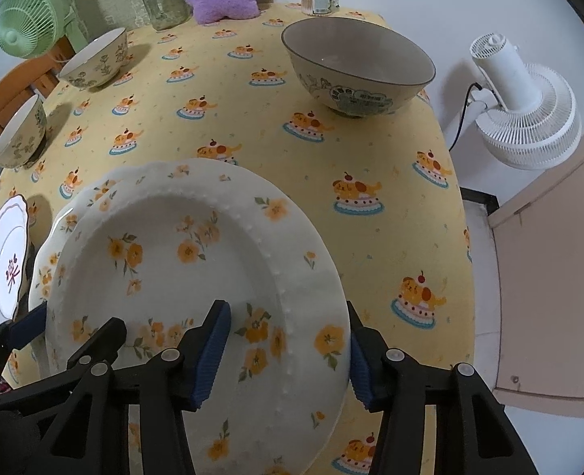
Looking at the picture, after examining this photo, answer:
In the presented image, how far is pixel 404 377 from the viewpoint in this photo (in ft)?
0.208

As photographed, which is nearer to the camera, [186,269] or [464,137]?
[186,269]

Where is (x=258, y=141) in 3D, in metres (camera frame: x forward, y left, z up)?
(0.195, 0.027, 0.080)

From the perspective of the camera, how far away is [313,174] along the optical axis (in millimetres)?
184

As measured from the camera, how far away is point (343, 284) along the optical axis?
15.6cm

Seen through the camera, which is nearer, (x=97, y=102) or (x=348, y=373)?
(x=348, y=373)

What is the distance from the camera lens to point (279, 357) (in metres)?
0.096

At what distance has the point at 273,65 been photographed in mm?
236

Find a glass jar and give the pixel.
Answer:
(164, 3)

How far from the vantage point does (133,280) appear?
136 millimetres

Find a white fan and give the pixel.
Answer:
[526,116]

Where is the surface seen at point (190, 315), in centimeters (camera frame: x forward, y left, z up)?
(13.2, 5.9, -4.5)

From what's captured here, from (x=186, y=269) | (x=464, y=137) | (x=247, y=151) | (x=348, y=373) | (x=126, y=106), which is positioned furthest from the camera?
(x=464, y=137)

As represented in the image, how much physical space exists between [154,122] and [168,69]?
4.45 inches

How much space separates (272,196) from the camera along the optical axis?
0.116m

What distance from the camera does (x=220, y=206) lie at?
11.7cm

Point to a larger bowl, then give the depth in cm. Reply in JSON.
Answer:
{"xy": [359, 70], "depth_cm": 19.6}

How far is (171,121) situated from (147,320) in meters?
0.188

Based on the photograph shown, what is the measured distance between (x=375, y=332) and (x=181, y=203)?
114mm

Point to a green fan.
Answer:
(28,19)

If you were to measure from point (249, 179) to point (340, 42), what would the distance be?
0.605ft
